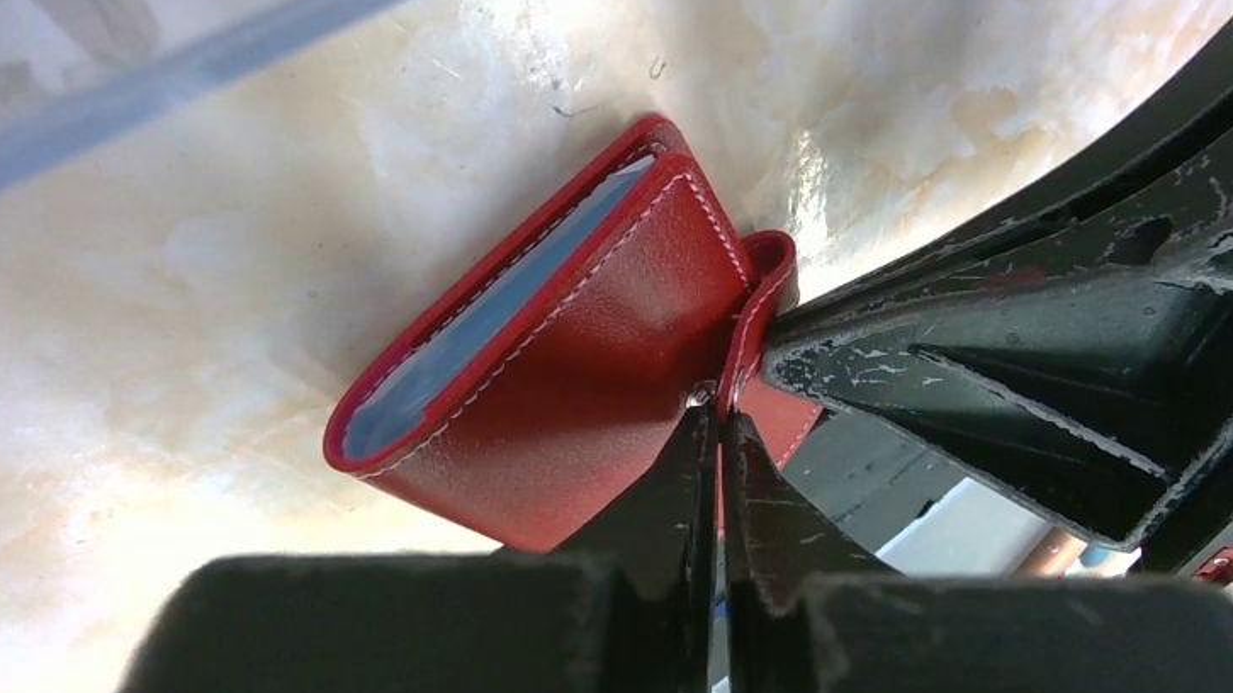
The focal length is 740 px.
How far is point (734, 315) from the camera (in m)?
0.15
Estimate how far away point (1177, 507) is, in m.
0.13
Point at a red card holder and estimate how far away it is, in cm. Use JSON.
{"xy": [563, 371], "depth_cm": 12.2}
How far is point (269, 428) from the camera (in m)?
0.12
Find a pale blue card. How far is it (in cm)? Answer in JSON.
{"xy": [495, 311], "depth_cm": 11.5}
